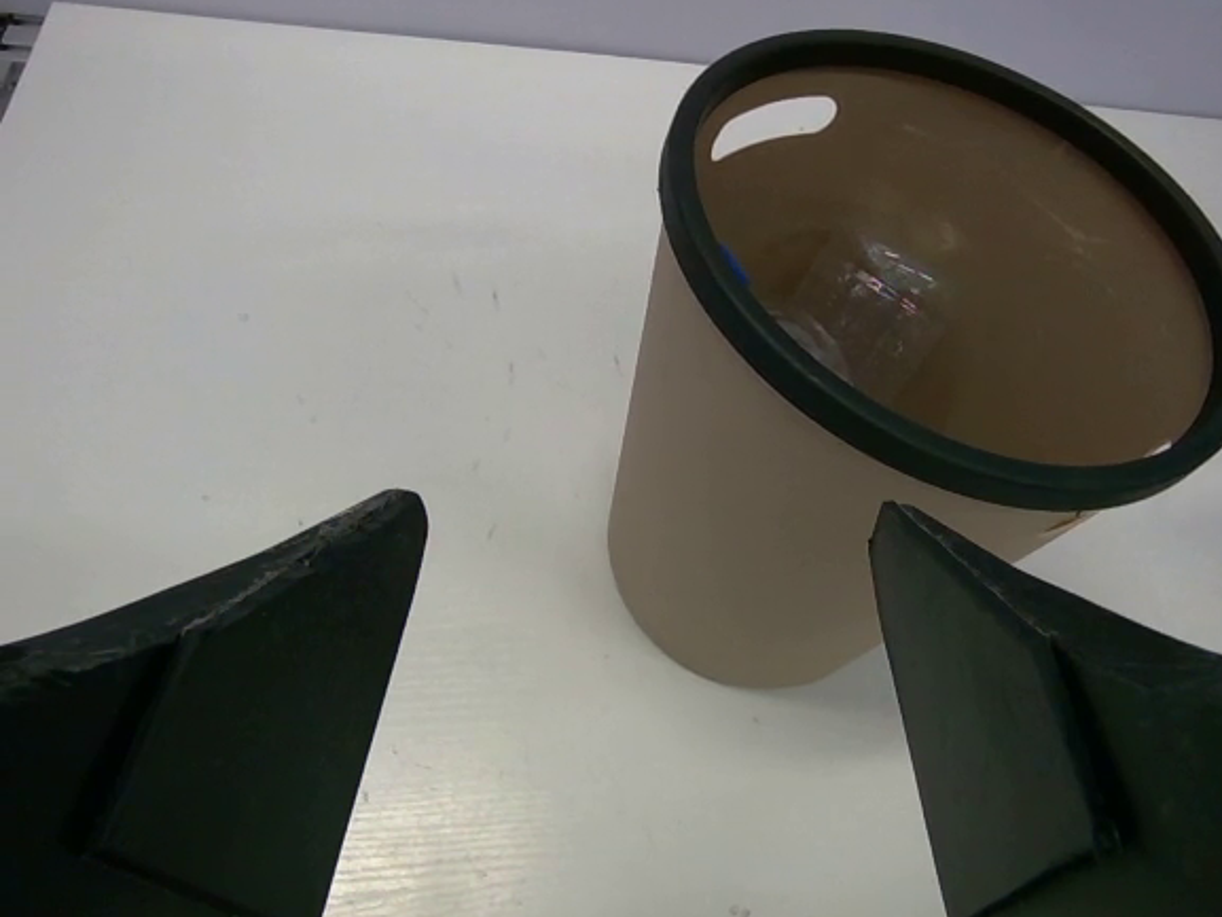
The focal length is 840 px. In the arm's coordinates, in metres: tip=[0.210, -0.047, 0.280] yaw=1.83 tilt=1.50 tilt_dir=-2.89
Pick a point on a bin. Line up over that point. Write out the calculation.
Bin: at (742, 543)
Going straight down, the gripper lands at: (528, 807)
Gap right in the image ≈ 0.055 m
Gap up in the image ≈ 0.061 m
Image right, in the arm's axes = (cos(yaw), sin(yaw)) = (cos(1.83), sin(1.83)) = (-0.256, 0.967)
Image up, in the arm's axes = (-sin(yaw), cos(yaw)) = (-0.967, -0.256)
Move = gap right × image right + gap up × image up = 0.055 × (-0.256, 0.967) + 0.061 × (-0.967, -0.256) = (-0.073, 0.038) m
Target = tip + move = (0.210, -0.047) + (-0.073, 0.038) = (0.137, -0.009) m
Length of the move = √((-0.073)² + 0.038²) = 0.082 m
Lined up before moving (within 0.02 m)? 0.082 ≥ 0.02, so no
